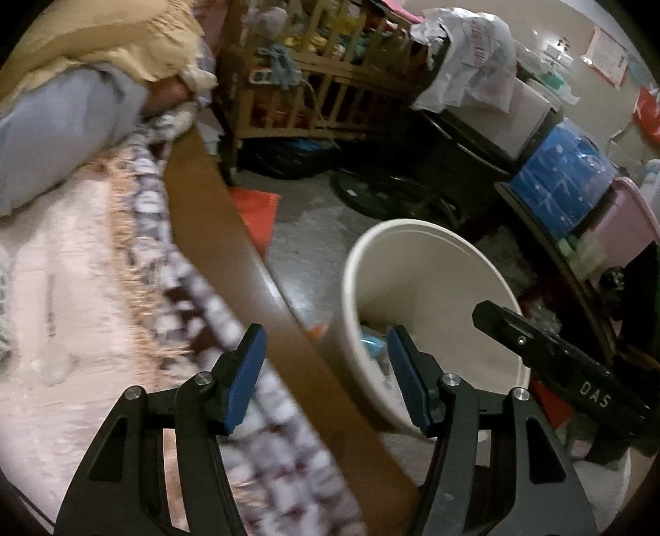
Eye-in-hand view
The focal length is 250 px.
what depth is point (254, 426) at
113 millimetres
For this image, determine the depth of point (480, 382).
279 millimetres
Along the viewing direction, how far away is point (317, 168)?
1043 millimetres
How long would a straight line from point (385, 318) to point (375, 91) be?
930 millimetres
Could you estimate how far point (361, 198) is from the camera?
1038 millimetres
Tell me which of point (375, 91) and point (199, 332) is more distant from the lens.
point (375, 91)
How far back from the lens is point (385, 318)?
449 millimetres
